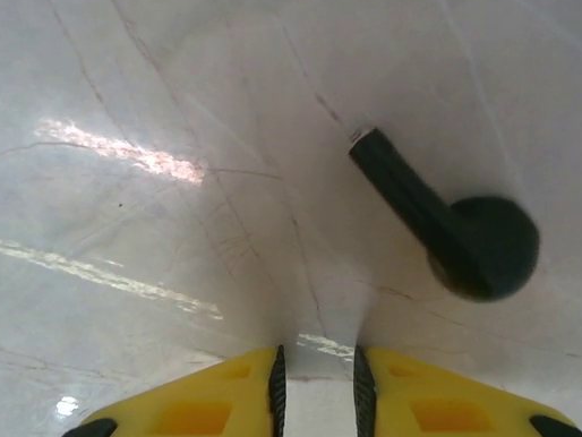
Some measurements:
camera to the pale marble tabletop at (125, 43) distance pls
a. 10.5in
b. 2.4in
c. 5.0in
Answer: b. 2.4in
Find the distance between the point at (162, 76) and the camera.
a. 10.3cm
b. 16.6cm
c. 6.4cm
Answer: c. 6.4cm
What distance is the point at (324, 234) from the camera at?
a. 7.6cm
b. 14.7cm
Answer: a. 7.6cm
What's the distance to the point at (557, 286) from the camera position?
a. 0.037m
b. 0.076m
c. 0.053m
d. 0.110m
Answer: b. 0.076m
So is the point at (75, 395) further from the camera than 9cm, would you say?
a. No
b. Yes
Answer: b. Yes
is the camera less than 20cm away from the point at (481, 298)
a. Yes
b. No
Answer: a. Yes
